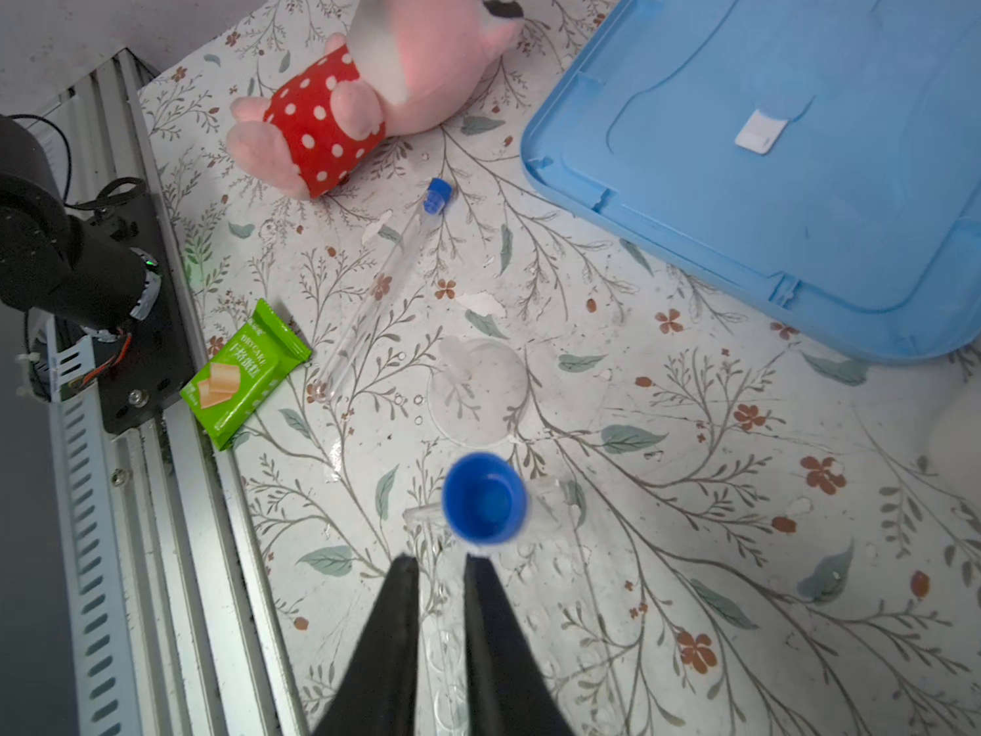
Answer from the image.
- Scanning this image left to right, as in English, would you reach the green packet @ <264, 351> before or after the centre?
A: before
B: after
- A
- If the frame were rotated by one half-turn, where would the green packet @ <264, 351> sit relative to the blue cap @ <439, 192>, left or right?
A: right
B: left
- A
